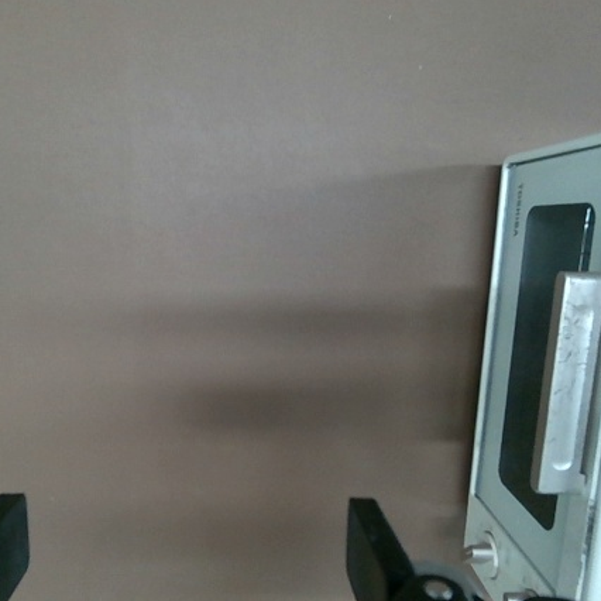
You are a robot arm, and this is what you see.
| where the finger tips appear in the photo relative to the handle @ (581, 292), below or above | below |
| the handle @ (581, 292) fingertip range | 26.4cm |
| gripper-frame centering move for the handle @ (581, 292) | 20.7cm right, 4.4cm up |
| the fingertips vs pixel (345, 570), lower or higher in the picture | higher |
